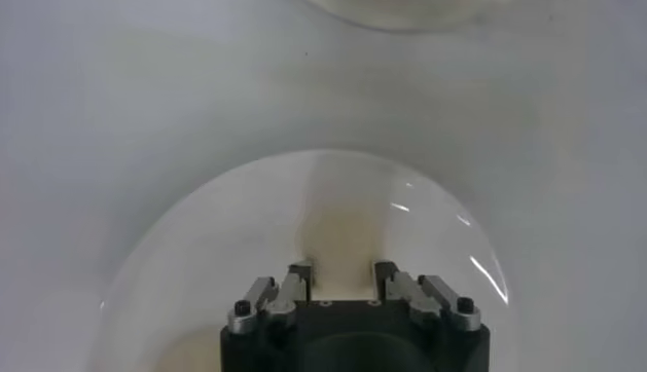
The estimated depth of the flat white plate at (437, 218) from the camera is 27.0 centimeters.
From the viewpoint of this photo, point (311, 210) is 25.4 centimeters away.
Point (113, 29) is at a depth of 23.9 centimeters.
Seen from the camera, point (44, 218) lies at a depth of 22.9 centimeters.
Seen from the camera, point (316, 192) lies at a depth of 25.4 centimeters.
